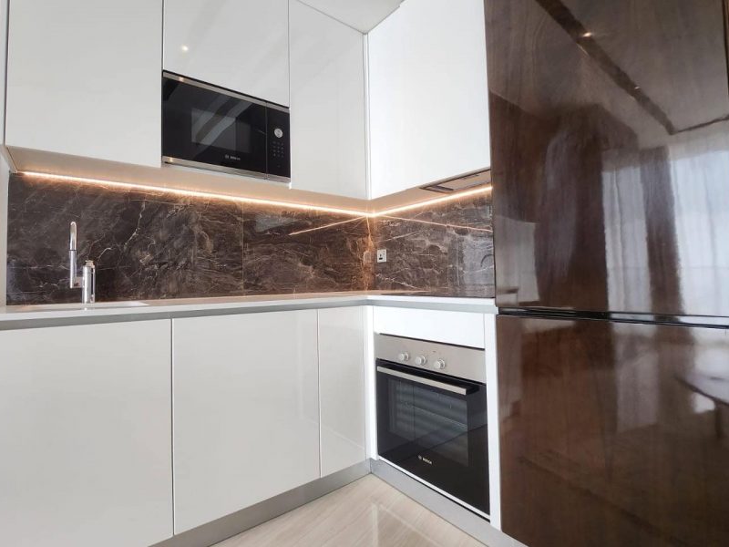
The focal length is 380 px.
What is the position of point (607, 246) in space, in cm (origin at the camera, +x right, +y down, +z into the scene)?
(69, -8, 115)

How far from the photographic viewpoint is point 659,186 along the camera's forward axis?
107 centimetres

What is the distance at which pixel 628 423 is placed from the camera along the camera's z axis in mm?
1106

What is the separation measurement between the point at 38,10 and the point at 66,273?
0.99 meters

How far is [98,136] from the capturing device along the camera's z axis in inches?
53.2

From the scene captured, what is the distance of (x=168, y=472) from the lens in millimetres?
1270

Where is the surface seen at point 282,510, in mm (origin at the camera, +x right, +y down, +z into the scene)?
(-365, 1028, 1612)

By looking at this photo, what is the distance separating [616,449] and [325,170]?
1.68 metres

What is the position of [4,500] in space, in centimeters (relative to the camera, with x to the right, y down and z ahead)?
(-104, 65, 100)

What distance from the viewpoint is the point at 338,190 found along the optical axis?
2100 mm

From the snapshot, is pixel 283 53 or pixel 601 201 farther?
pixel 283 53

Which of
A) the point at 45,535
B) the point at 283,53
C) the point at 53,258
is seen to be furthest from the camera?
the point at 283,53

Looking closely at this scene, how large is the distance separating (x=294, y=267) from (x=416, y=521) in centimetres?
144

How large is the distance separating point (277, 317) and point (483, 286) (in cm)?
110

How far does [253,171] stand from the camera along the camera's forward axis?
178 centimetres

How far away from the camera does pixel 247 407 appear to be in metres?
1.47

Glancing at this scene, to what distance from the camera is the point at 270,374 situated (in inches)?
60.8

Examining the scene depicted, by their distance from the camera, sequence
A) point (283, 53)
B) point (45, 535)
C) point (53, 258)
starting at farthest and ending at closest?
point (283, 53) > point (53, 258) > point (45, 535)

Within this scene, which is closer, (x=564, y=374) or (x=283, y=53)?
(x=564, y=374)

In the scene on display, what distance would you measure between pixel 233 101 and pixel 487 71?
1105mm

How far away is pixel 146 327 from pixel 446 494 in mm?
1347

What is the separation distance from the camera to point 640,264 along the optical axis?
110 cm

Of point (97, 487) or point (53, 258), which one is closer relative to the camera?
point (97, 487)
